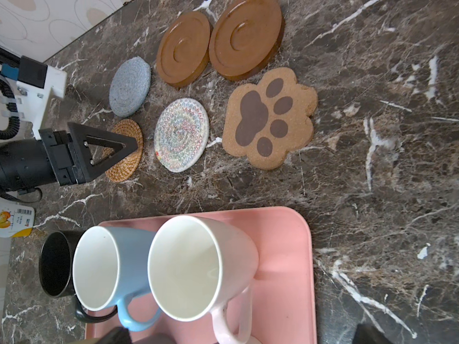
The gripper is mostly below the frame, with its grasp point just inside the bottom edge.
What is the current distance between the fingertips and the cup located at (202, 255)? Answer: 6.6 in
How far must the end effector move forward until its tips are level with the tray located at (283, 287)? Answer: 5.1 in
hand lined up w/ the paw coaster located at (272, 107) to within 1 in? Return a boolean. Answer: False
how much to nudge the hand left or right for the tray Answer: Right: 1.8 in
Is the wooden disc located at (182, 59) within a radius of 9 in around the gripper fingertips? Return a boolean. Answer: False
How far must the end effector move forward until its tips are level with the paw coaster located at (272, 107)? Answer: 9.6 in
